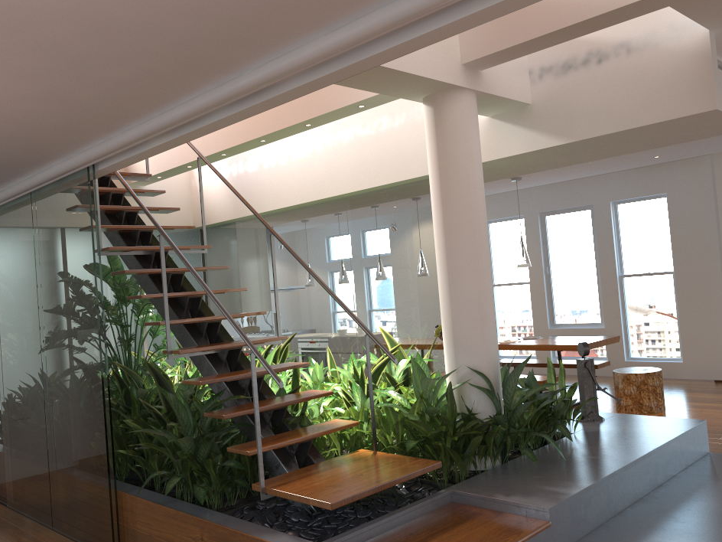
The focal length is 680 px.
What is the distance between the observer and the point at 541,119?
4.46m

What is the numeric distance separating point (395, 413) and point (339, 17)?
2509 mm

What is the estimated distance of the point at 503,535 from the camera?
9.86ft

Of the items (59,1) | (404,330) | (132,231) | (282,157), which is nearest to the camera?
(59,1)

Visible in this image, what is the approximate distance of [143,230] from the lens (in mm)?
4786

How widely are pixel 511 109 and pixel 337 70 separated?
93.4 inches

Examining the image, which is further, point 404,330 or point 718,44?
point 404,330

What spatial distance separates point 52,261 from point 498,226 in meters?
7.32

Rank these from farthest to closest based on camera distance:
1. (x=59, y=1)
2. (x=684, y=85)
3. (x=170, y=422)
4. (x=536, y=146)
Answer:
(x=536, y=146), (x=170, y=422), (x=684, y=85), (x=59, y=1)

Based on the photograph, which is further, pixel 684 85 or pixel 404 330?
pixel 404 330

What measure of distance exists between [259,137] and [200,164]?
594 millimetres

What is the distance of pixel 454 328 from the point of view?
13.1ft

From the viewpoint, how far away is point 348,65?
2.50 m

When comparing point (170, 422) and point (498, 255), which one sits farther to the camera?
point (498, 255)

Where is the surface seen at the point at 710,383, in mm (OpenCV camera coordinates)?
(4130, 1325, 8028)

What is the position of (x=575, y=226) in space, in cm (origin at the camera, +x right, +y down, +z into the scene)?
(300, -63, 949)

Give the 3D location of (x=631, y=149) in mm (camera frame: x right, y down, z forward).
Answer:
(1902, -853, 4763)

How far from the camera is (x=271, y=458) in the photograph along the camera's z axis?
3.65 meters

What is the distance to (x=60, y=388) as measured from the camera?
14.4ft

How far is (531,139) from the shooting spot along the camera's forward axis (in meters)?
4.51

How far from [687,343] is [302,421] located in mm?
6235

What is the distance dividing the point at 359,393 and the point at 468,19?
276 centimetres

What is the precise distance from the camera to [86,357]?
4.08 m
